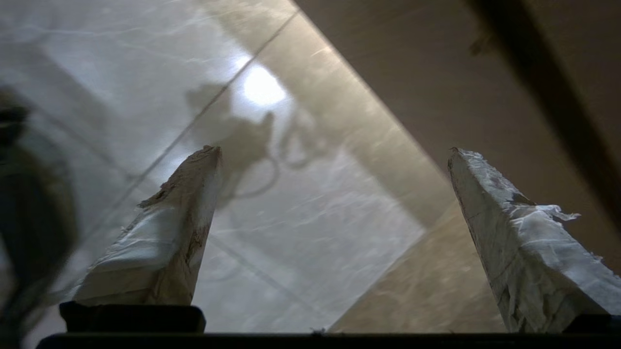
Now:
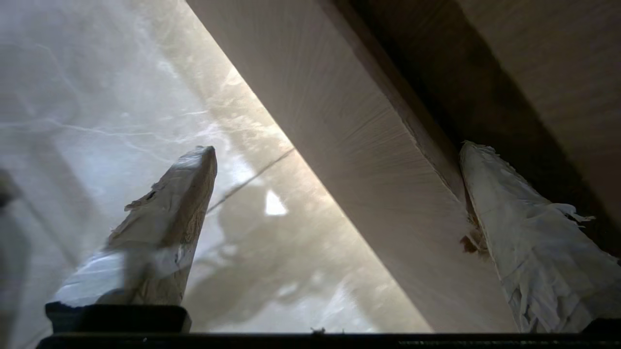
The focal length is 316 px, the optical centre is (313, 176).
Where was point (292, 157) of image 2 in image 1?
[284, 34]
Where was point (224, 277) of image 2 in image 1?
[241, 153]
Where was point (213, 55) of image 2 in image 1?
out of view
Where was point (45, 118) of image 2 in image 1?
[25, 25]
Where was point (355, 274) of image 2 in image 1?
[350, 134]
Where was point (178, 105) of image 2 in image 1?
out of view
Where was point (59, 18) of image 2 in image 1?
out of view
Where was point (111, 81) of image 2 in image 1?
out of view
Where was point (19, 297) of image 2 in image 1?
[71, 195]
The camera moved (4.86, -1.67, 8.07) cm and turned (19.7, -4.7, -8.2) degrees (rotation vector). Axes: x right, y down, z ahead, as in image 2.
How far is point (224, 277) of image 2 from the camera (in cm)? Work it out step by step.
Same point in image 1: (241, 153)
Lens distortion: small
Corrected for the turn = (241, 153) rotated by (-19.7, 4.7, 8.2) degrees = (262, 254)
Shift in x = 262 - 224 = 38 px
Pixels from centre = 262 - 313 = -51 px
Depth = (focal length · move right - pixels from centre · move ahead) / shift = (316 · 4.86 - (-51) · 8.07) / 38 = (1535.76 - (-411.57)) / 38 = 1947.33 / 38 = 51.2 cm
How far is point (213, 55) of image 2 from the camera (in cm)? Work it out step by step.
Same point in image 1: out of view, so can't triangulate
Depth by eye ≈ 48.8 cm
